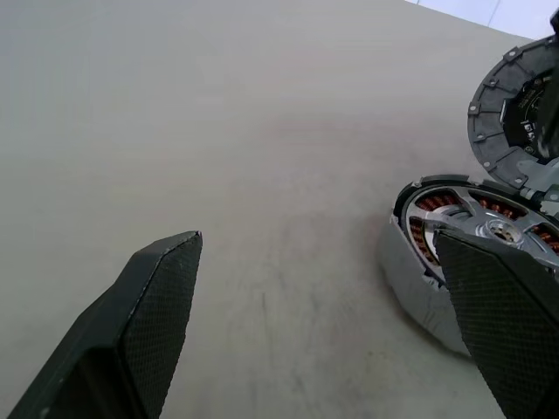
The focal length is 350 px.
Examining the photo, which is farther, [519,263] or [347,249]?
[347,249]

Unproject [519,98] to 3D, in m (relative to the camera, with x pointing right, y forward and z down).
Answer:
(0.117, 0.165, -0.056)

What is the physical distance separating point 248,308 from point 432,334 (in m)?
0.08

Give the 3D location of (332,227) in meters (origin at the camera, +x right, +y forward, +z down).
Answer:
(0.028, 0.184, 0.008)

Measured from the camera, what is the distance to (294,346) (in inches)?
5.25

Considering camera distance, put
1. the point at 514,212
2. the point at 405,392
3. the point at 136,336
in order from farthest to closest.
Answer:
the point at 514,212 → the point at 405,392 → the point at 136,336

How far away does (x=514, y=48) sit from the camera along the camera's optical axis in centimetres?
16.2

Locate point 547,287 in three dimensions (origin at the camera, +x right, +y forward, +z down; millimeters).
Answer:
(51, 65, 15)

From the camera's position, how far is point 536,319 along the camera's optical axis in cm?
6.2

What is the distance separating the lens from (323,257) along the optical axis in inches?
6.60

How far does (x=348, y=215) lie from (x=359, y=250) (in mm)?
25

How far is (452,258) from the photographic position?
9.3cm

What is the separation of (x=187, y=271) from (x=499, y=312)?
73 mm

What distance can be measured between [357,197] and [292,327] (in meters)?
0.10

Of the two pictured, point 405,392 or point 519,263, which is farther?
point 405,392

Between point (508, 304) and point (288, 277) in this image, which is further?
point (288, 277)

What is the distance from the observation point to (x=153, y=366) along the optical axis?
68mm

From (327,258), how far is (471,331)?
8.8 cm

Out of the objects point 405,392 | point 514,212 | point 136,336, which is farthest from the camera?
point 514,212

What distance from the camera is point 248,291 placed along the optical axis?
149 millimetres

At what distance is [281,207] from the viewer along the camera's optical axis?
0.19 m

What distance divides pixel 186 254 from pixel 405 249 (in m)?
0.09

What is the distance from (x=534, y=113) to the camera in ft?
0.53
